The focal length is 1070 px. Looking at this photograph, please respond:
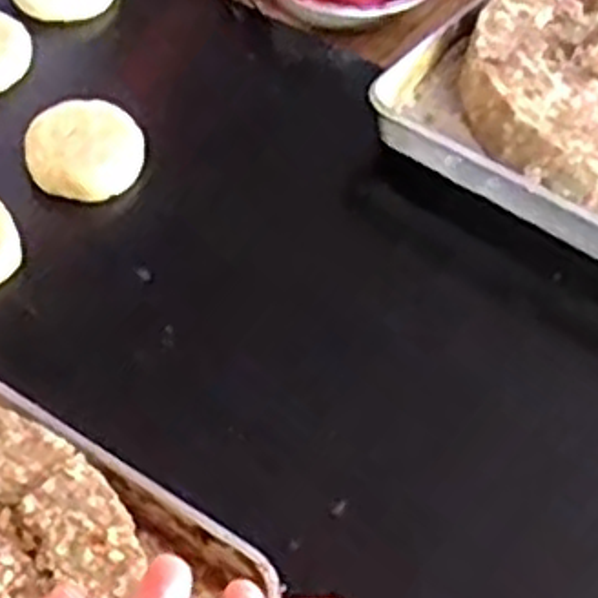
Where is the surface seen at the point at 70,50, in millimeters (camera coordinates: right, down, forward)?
(-222, -241, 1032)

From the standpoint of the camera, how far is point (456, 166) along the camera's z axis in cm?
91.1

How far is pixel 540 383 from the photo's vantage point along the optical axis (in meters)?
0.937

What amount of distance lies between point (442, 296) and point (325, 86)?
0.222m

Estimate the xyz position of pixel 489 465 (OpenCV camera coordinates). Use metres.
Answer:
(0.157, 0.139, 0.909)

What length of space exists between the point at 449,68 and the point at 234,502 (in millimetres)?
498

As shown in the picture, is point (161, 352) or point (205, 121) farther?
point (205, 121)

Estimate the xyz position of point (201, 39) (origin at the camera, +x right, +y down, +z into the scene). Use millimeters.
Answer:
(-97, -256, 1066)

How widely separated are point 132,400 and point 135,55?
16.65 inches

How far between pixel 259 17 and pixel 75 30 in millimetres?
186

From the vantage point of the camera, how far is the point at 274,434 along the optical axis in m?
0.771

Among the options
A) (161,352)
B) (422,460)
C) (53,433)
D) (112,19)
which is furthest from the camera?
(112,19)

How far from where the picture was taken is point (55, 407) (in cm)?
72.5

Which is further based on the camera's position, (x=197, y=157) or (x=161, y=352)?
(x=197, y=157)

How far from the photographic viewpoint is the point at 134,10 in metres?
1.070

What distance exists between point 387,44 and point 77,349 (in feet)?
1.572

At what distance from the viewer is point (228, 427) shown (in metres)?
0.764

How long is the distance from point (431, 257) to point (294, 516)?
32.5 cm

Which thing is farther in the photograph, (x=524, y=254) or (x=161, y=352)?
(x=524, y=254)

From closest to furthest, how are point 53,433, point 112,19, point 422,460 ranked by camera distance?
point 53,433 < point 422,460 < point 112,19

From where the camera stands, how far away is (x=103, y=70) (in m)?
1.005

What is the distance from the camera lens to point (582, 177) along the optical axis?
0.910 m

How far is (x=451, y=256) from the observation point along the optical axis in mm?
968
